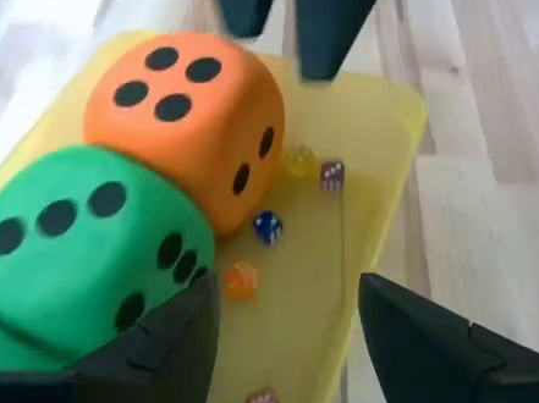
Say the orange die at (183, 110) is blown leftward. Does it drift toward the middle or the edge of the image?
The edge.

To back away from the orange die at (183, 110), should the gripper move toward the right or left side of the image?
Right.

